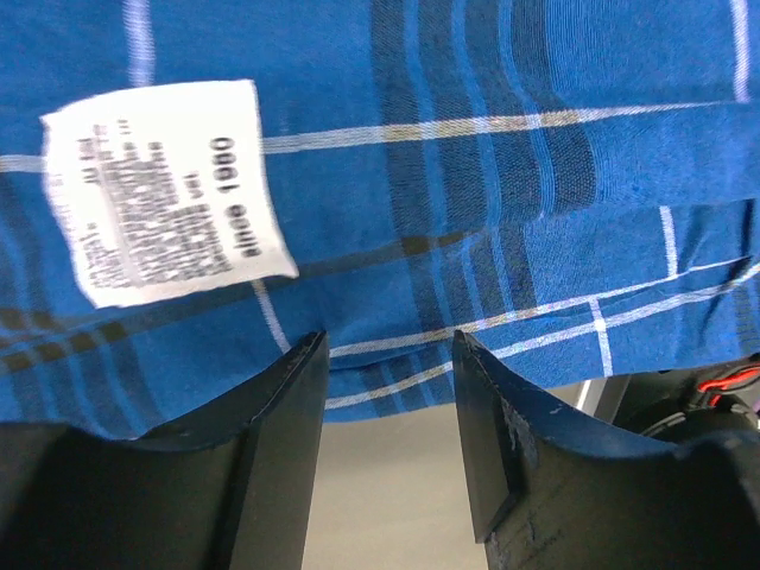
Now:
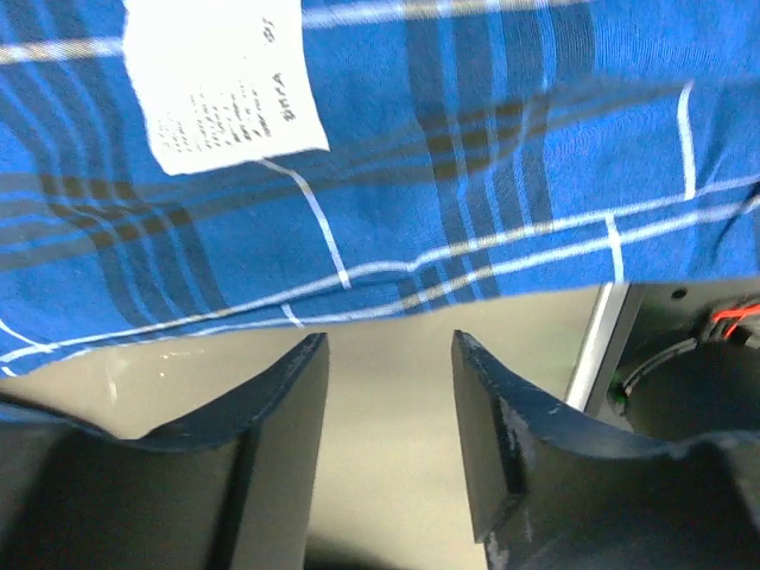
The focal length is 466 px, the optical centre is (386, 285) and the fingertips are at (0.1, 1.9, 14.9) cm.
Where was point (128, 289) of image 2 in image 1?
[48, 417]
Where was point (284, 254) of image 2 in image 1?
[233, 368]
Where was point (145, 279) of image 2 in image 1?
[70, 406]
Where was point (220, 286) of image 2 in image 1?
[161, 408]
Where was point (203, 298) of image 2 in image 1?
[141, 422]
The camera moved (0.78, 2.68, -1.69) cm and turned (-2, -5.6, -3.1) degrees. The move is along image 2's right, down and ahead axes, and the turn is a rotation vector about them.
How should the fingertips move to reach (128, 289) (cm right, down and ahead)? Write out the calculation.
In image 1: (48, 417)
Lens distortion: small
With the camera's turn undone = (48, 417) rotated by (2, 5.6, 3.1) degrees = (110, 376)
Parallax in y = 376 - 289 = 87 px
Pixels from centre = 376 - 285 = 91 px
Depth = (focal length * move down - pixels from centre * move ahead) / parallax = (466 * 2.68 - 91 * (-1.69)) / 87 = (1248.88 - (-153.79)) / 87 = 1402.67 / 87 = 16.1 cm
Right of the camera = (x - centre x) * depth / focal length = (128 - 386) * 16.1 / 466 = -8.9 cm
Down from the camera = (y - centre y) * depth / focal length = (289 - 285) * 16.1 / 466 = 0.1 cm
Offset = (right, down, depth) - fingertips = (-8.9, 0.1, 16.1) - (0.1, 1.9, 14.9) = (-9.0, -1.8, 1.2) cm
Between the fingers? no
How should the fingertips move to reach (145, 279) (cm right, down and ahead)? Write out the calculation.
In image 1: (70, 406)
Lens distortion: small
With the camera's turn undone = (70, 406) rotated by (2, 5.6, 3.1) degrees = (129, 367)
Parallax in y = 367 - 279 = 88 px
Pixels from centre = 367 - 285 = 82 px
Depth = (focal length * move down - pixels from centre * move ahead) / parallax = (466 * 2.68 - 82 * (-1.69)) / 88 = (1248.88 - (-138.58)) / 88 = 1387.46 / 88 = 15.8 cm
Right of the camera = (x - centre x) * depth / focal length = (145 - 386) * 15.8 / 466 = -8.2 cm
Down from the camera = (y - centre y) * depth / focal length = (279 - 285) * 15.8 / 466 = -0.2 cm
Offset = (right, down, depth) - fingertips = (-8.2, -0.2, 15.8) - (0.1, 1.9, 14.9) = (-8.3, -2.1, 0.9) cm
Between the fingers? no
